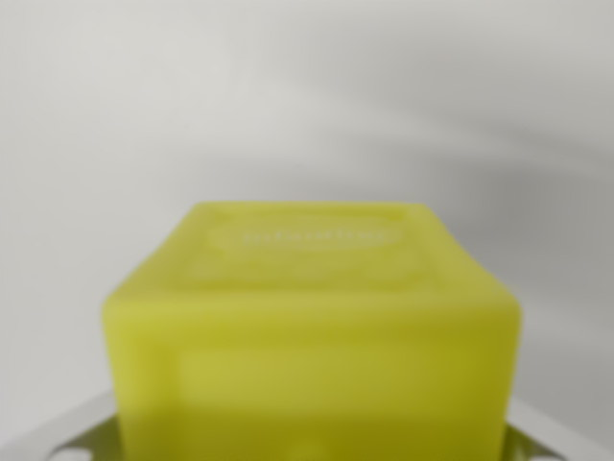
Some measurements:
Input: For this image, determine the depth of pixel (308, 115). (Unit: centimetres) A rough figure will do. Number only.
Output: 29
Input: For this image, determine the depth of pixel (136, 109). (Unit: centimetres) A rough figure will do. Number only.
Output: 29
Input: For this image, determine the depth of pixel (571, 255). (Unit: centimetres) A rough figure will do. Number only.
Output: 32
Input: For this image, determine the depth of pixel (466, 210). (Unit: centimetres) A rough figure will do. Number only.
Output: 31
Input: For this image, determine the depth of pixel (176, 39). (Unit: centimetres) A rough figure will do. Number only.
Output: 28
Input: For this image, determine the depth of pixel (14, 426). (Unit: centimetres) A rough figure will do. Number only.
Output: 35
